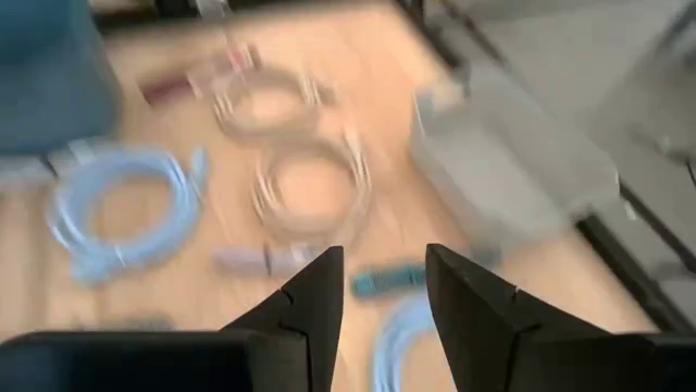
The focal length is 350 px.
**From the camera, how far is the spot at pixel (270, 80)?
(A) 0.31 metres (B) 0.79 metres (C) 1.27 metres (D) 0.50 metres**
(D) 0.50 metres

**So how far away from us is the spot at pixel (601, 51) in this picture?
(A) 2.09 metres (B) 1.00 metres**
(A) 2.09 metres

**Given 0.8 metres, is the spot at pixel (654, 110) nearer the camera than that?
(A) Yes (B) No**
(B) No

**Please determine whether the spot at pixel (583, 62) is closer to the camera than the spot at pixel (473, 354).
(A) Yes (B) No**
(B) No

